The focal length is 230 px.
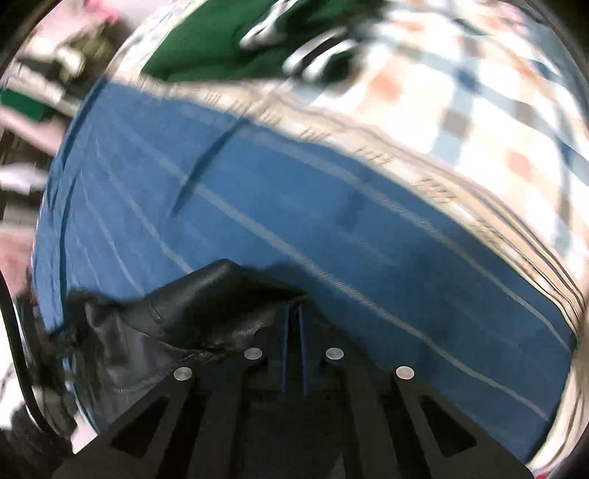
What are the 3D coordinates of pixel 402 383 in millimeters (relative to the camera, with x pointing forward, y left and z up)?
(57, -36, -42)

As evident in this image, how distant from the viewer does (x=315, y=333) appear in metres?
0.09

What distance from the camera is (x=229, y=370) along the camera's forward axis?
67mm

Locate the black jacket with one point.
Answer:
(177, 324)

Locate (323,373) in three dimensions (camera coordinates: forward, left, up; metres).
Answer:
(0.068, -0.011, -0.041)

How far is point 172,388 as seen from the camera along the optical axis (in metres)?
0.05

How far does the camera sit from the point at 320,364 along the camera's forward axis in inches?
2.84

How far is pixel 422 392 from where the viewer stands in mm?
52

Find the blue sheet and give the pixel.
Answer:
(331, 221)

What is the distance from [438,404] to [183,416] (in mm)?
74

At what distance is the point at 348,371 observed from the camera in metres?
0.07

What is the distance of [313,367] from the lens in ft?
0.23

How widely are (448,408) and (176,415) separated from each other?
7.8cm

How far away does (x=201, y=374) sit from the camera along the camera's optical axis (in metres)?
0.06

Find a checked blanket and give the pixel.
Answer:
[479, 92]
